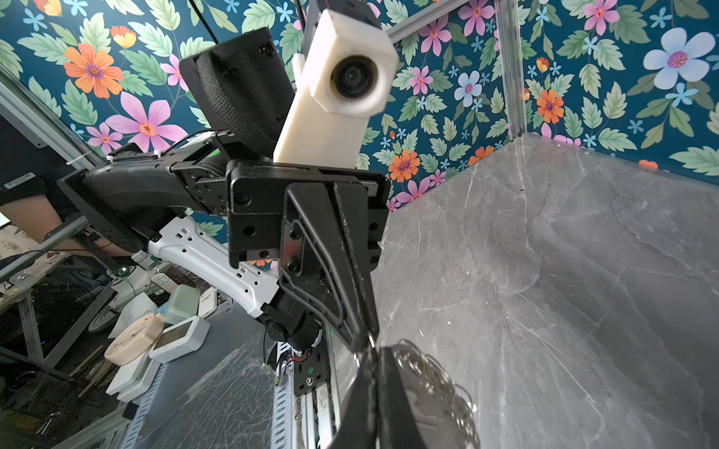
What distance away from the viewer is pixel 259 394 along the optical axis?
48.7 cm

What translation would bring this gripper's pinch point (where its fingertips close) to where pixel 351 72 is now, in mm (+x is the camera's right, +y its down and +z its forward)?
(-10, -110, 15)

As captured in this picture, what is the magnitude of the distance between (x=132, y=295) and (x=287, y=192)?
1.338 metres

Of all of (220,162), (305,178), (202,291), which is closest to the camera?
(305,178)

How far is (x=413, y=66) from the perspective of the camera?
0.661 m

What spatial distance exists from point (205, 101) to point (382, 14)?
56.9 cm

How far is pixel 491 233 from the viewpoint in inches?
21.39

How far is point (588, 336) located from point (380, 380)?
16.22 inches

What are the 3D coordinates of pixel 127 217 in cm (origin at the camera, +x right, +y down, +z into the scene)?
(-33.6, 0.1, 33.9)

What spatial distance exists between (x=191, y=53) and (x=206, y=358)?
2.139 ft

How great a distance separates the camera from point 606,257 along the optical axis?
16.20 inches

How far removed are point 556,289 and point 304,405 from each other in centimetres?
46.1

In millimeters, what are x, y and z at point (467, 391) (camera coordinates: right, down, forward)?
(128, 234, 360)

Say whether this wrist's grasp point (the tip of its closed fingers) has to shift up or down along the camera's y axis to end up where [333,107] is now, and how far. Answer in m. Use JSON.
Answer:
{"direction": "up", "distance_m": 0.098}

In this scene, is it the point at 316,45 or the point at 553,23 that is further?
the point at 553,23

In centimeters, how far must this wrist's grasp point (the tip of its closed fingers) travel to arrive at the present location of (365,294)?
2.4

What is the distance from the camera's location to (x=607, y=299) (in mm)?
370

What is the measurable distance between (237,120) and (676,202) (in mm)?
660

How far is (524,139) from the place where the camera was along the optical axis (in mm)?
742

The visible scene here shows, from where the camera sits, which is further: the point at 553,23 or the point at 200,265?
the point at 553,23

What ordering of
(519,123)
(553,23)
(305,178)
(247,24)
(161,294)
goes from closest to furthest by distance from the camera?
(305,178) < (247,24) < (553,23) < (519,123) < (161,294)

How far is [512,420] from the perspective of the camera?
319 millimetres

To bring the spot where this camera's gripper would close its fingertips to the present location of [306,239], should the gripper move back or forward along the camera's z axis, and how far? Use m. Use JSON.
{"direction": "forward", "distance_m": 0.040}

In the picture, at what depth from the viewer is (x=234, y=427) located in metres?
0.460

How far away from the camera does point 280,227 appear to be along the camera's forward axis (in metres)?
0.141

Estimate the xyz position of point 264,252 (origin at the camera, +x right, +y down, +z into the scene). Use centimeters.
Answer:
(-7.2, 2.1, 16.1)

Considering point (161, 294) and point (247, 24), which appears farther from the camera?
point (161, 294)
